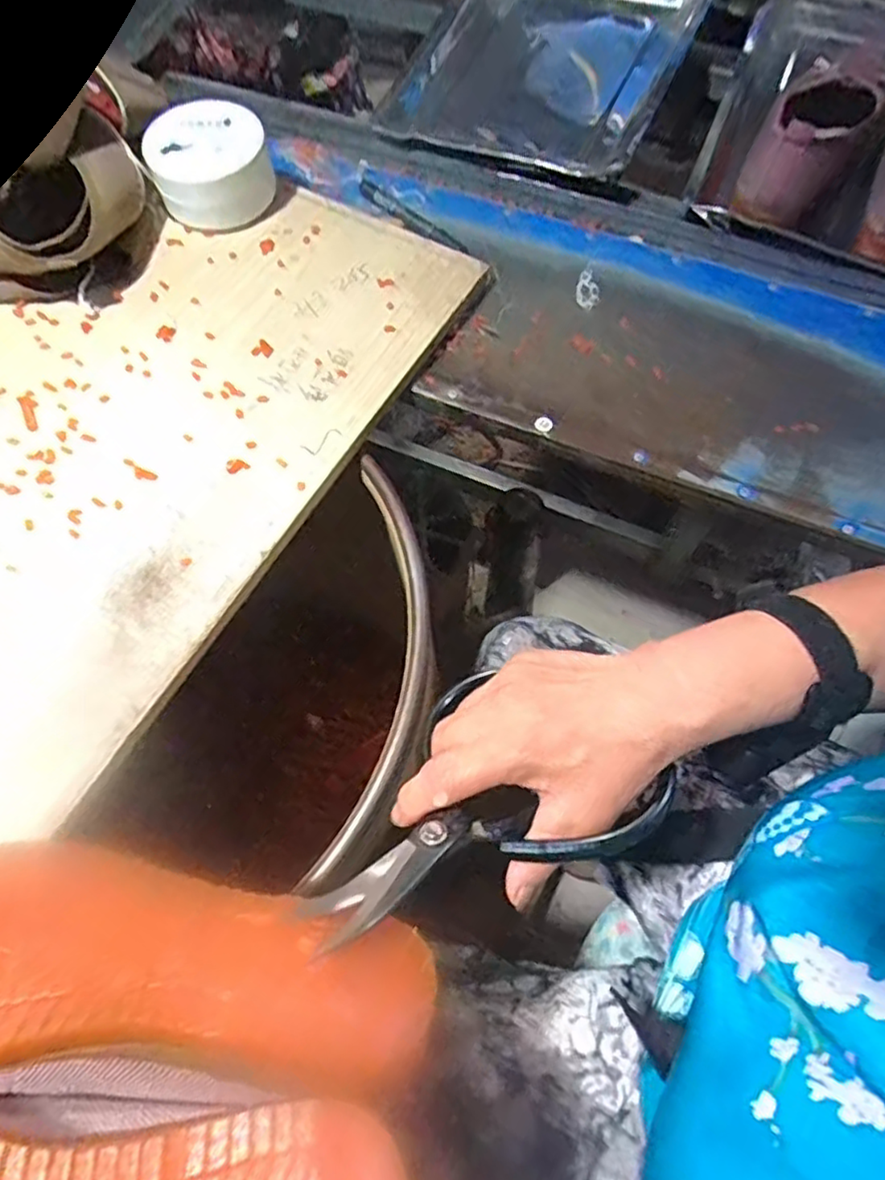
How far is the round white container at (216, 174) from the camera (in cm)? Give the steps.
Edge pixels: (144, 164), (272, 164)
Real size ≈ 11.5 cm
Size in pixels = 272 - 144 = 128 px
Focal length ≈ 640 px
Distance from the camera = focal length × real size / size in pixels = 640 × 11.5 / 128 = 57.5 cm
